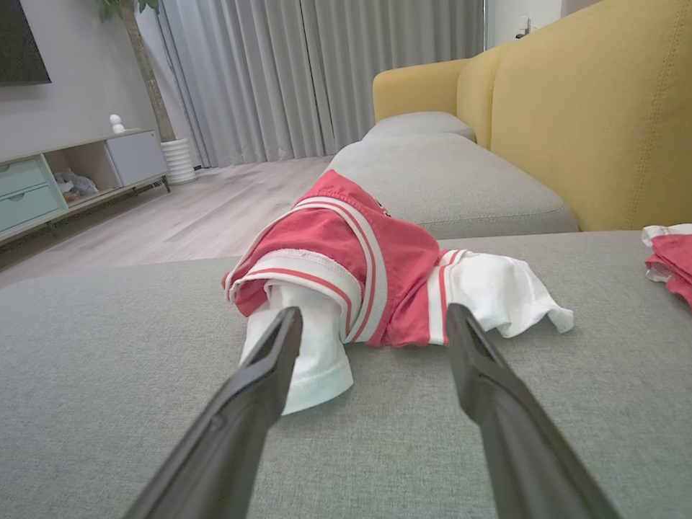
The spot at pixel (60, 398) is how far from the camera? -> 0.3 m.
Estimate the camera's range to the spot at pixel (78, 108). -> 2.7 m.
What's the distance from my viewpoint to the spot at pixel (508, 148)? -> 1.2 m.
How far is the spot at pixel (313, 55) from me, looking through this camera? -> 3.5 m.
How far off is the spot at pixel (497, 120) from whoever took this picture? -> 1.4 m.
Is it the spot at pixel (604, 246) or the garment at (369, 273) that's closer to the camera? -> The garment at (369, 273).
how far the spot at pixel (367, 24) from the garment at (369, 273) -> 3.7 m.
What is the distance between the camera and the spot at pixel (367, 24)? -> 3.3 m.
